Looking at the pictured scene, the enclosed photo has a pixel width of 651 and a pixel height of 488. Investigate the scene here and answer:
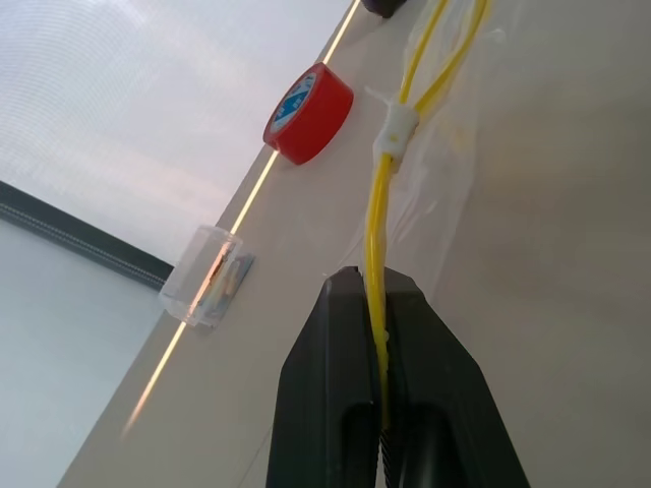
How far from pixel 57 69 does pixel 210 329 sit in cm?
56.1

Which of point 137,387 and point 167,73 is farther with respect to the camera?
point 167,73

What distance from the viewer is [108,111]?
2.311 feet

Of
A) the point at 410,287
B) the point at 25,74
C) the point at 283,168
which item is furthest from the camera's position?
the point at 25,74

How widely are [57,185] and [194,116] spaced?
10.68 inches

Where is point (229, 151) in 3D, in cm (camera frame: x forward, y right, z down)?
(79.5, -19.0, -18.6)

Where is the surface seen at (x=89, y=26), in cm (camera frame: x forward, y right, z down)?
(66.7, -39.8, -36.9)

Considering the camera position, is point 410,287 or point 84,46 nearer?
point 410,287

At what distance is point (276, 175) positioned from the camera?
0.514 metres

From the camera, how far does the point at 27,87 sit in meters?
0.654

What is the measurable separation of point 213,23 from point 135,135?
9.85 inches

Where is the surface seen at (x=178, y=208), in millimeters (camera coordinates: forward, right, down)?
(789, -289, -72)

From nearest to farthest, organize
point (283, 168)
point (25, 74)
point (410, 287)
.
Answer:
point (410, 287) → point (283, 168) → point (25, 74)

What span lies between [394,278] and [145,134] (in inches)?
30.38

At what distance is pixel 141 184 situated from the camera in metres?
0.754

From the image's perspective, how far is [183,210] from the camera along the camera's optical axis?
79.4 centimetres

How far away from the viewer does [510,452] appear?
5.5 centimetres

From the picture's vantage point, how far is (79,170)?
710mm

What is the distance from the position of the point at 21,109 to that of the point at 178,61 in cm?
26.9

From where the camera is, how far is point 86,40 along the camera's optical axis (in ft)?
2.196

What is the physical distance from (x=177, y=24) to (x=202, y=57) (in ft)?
0.217

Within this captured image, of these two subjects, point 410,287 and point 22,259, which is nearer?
point 410,287

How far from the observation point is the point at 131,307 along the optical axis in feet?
2.566
